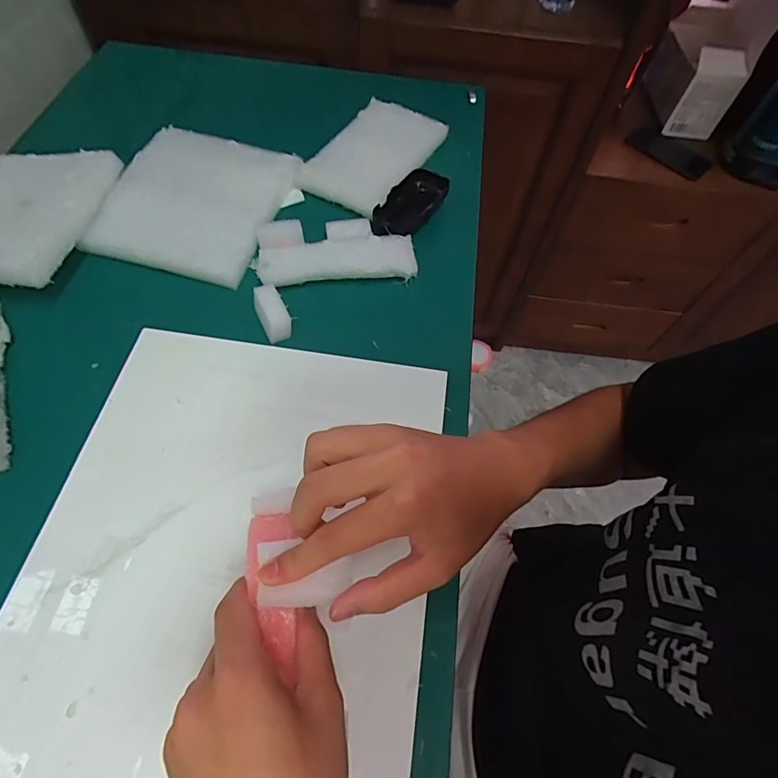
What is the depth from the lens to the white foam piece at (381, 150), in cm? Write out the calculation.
Opposite edges: (296, 184), (448, 127)
True span parallel to the image plane ≈ 21.1 cm
Span in the image = √((448 − 296)² + (184 − 127)²) = 162 px
Focal length ≈ 460 px
Depth = focal length × true span / span in the image = 460 × 21.1 / 162 = 59.9 cm
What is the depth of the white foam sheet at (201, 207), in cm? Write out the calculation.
Opposite edges: (77, 247), (299, 160)
True span parallel to the image plane ≈ 27.9 cm
Span in the image = √((299 − 77)² + (247 − 160)²) = 238 px
Depth = focal length × true span / span in the image = 460 × 27.9 / 238 = 53.9 cm
